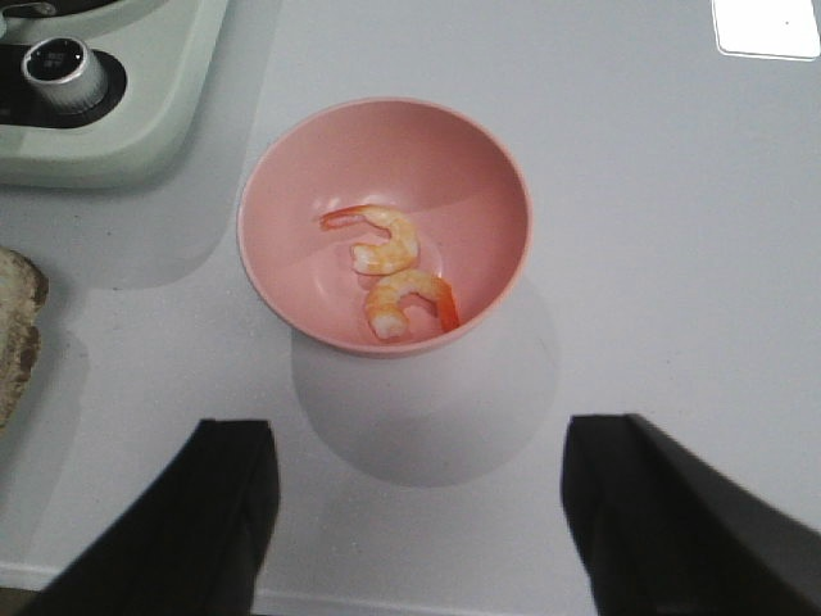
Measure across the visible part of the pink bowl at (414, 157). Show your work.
Physical span ≈ 13.2 cm
Edges: (239, 227), (530, 227)
Span in the image = 530 − 239 = 291 px
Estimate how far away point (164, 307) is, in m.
0.336
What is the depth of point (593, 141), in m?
0.376
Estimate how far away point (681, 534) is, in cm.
8.4
